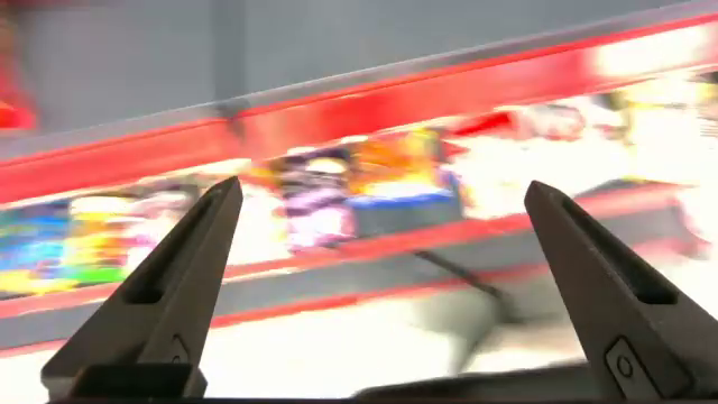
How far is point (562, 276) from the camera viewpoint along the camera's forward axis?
10.4 centimetres

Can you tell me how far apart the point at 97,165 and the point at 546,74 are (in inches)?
12.73

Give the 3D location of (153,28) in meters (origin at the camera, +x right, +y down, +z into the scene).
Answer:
(-0.166, -0.148, 0.298)

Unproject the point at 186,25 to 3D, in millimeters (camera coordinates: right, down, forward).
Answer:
(-136, -148, 293)

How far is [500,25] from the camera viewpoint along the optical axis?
0.796 ft

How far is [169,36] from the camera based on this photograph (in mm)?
291

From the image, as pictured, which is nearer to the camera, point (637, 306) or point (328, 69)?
point (637, 306)

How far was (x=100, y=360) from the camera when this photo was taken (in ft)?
0.209

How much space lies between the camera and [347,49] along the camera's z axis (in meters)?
0.255

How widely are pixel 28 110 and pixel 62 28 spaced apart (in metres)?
0.087

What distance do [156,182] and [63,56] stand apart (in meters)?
0.137

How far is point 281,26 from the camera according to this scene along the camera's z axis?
274 mm

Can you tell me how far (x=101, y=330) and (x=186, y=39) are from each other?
0.921ft

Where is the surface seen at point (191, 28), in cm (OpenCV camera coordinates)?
(-13.2, -14.4, 29.0)

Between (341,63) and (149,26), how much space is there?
0.174 meters

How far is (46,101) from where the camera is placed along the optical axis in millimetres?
286

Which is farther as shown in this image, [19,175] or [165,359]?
[19,175]

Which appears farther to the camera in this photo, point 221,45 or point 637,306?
point 221,45

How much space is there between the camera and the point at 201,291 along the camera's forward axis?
0.091m

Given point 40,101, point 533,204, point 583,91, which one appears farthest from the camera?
point 40,101

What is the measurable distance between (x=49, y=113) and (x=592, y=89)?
39.4 centimetres

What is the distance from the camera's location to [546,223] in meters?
0.113

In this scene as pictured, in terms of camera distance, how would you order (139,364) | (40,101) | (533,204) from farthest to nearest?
(40,101) → (533,204) → (139,364)
